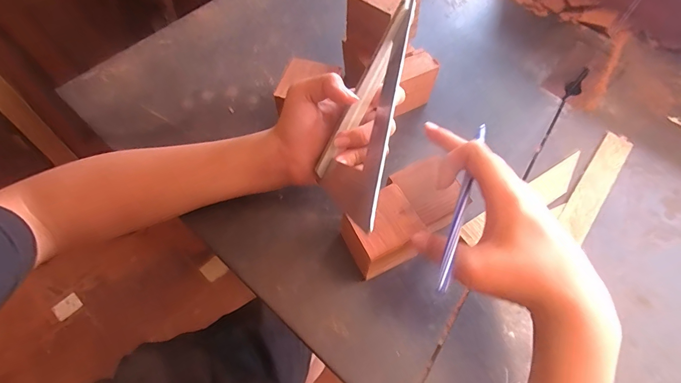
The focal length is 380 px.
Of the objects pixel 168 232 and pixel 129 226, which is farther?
pixel 168 232

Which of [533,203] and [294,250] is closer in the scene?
[533,203]

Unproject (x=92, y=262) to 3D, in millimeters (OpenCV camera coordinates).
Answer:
(-783, 223, 1189)

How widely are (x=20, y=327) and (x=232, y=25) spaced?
113.2 centimetres

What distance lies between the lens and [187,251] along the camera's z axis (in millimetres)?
1208

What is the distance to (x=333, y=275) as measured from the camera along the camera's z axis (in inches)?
13.29

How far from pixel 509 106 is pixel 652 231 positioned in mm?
189

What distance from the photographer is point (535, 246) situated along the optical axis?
9.24 inches

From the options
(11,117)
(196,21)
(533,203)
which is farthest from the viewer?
(11,117)

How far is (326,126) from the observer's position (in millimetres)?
333

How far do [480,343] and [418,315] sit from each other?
2.12 inches

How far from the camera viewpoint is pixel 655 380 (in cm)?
29.8

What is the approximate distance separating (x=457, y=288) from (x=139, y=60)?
1.501ft

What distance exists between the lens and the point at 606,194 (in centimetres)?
38.1

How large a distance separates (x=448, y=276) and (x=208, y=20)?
462mm

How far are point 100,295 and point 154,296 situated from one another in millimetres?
160

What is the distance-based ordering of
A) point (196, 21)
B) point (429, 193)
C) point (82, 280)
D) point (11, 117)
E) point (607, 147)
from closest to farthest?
point (429, 193) < point (607, 147) < point (196, 21) < point (11, 117) < point (82, 280)

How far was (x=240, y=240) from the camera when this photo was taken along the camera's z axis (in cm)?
35.3

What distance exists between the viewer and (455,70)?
1.524 feet

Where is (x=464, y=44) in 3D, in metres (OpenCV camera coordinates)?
(0.161, -0.190, 0.486)

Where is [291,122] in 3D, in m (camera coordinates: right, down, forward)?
(-0.042, -0.059, 0.320)

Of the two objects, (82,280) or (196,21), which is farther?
(82,280)

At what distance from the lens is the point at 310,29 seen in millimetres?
509
